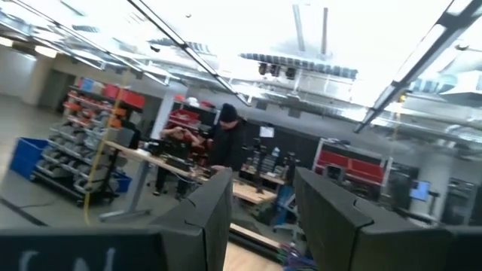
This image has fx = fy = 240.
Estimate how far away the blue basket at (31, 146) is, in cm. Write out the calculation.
Real span ≈ 43.6 cm
Edge pixels: (17, 172), (34, 138)
Apparent span = sqrt((34 - 17)^2 + (172 - 138)^2) = 38 px
Depth = focal length * real span / apparent span = 240 * 43.6 / 38 = 275.4 cm
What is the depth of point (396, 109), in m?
4.025
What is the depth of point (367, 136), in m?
4.472
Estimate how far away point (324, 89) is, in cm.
413.9
